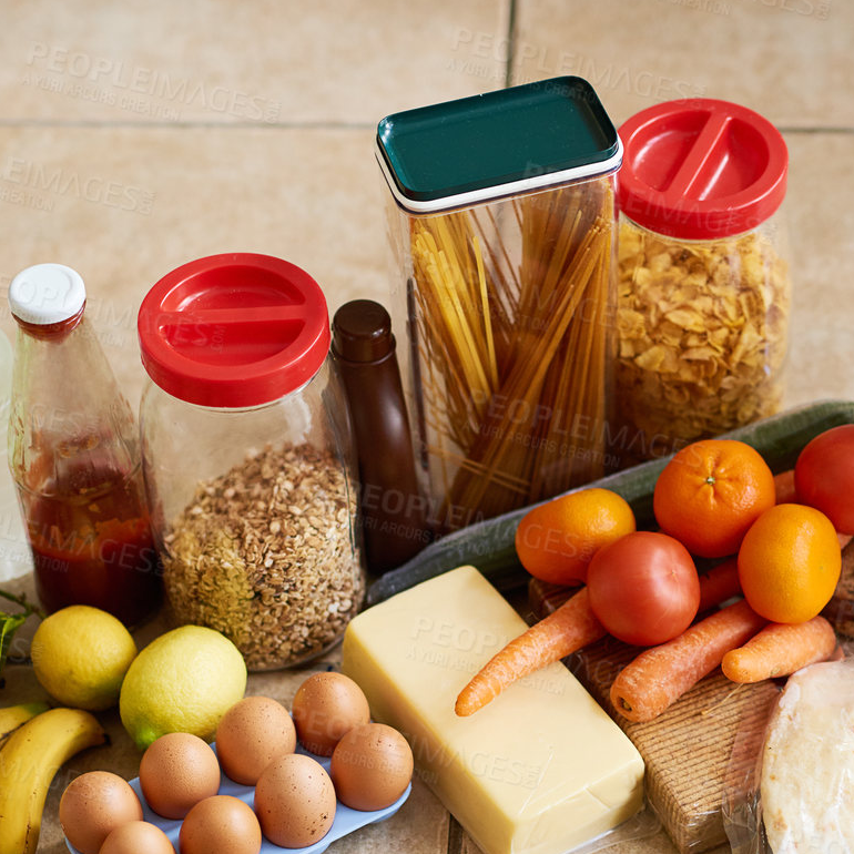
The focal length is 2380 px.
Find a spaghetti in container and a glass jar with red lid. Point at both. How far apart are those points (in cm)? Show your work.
Spaghetti in container: pixel (506, 288), depth ≈ 131.9 cm
Glass jar with red lid: pixel (248, 459), depth ≈ 131.0 cm
Gap in the image plane ≈ 17.1 cm
Depth gap = 131.9 - 131.0 = 0.9 cm
Straight-line distance = sqrt(gap in the image plane^2 + depth gap^2) = sqrt(17.1^2 + 0.9^2) = 17.1 cm
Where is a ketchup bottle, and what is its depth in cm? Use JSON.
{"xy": [77, 457], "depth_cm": 130.8}
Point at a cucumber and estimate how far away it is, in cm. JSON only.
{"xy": [622, 483], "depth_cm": 136.8}
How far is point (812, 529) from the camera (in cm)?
127.3
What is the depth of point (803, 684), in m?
1.298
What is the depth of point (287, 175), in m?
1.652
